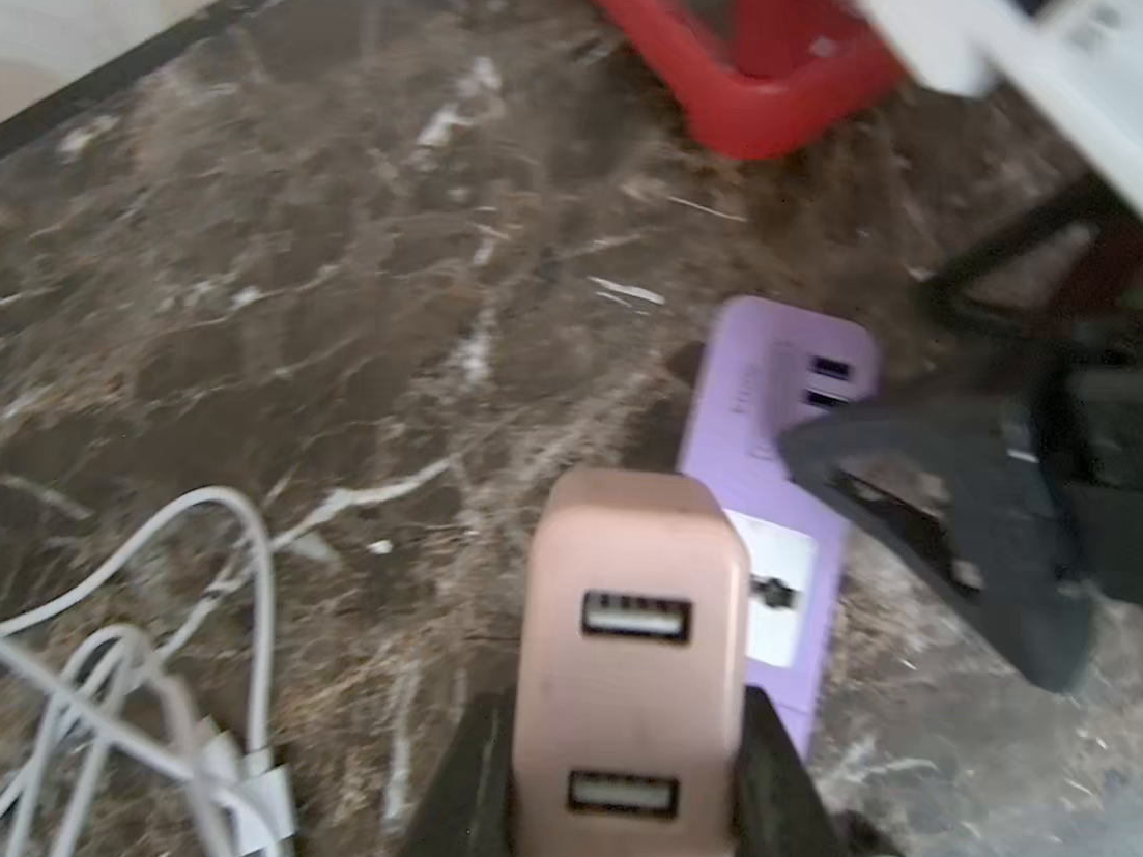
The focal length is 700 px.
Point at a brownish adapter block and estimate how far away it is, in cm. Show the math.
Position in the image: (634, 634)
Endpoints: (518, 679), (742, 692)
Size in the image = √((742 − 518)² + (692 − 679)²) = 224 px
Physical size ≈ 2.6 cm
Distance from the camera = focal length × physical size / size in the image = 700 × 2.6 / 224 = 8.1 cm
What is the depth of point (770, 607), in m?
0.19
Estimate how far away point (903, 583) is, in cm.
21.8
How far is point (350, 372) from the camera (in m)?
0.26
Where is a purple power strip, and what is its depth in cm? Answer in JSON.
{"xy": [793, 363], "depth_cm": 20.9}
